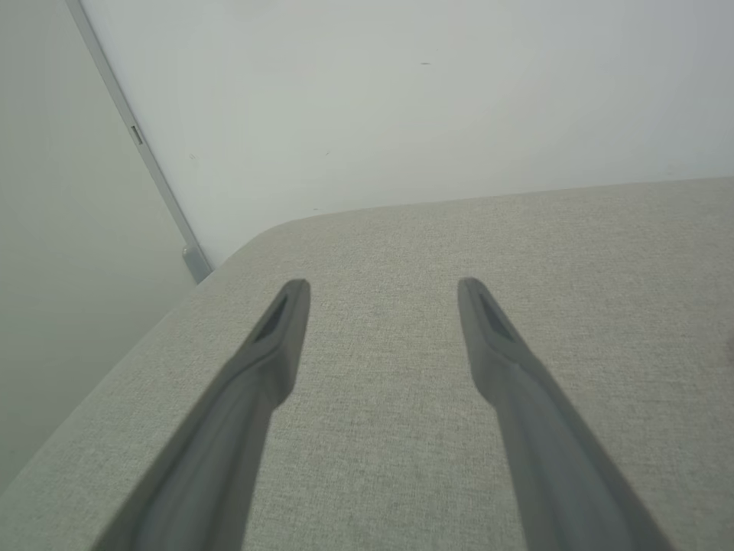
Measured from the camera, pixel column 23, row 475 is thirty centimetres away.
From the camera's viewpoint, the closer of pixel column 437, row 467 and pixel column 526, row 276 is pixel column 437, row 467.
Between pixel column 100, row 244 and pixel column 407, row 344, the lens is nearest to pixel column 407, row 344.
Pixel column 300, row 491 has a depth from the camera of twenty-one centimetres.
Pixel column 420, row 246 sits forty centimetres from the camera.
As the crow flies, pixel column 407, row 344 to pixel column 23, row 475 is thirty-two centimetres.
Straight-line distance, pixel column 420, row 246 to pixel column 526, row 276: twelve centimetres.
